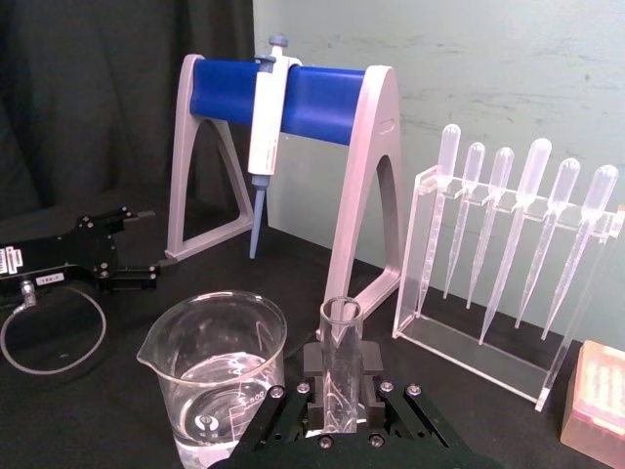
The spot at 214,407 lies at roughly 23.7 cm from the camera.
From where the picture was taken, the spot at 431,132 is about 73.6 cm away.
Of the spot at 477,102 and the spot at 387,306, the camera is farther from the spot at 477,102.
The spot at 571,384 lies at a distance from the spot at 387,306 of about 20.0 cm.
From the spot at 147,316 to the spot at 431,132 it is 58.7 cm.
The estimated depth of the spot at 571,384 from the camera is 34.4 cm.
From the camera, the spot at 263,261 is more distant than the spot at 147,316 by 11.6 cm.
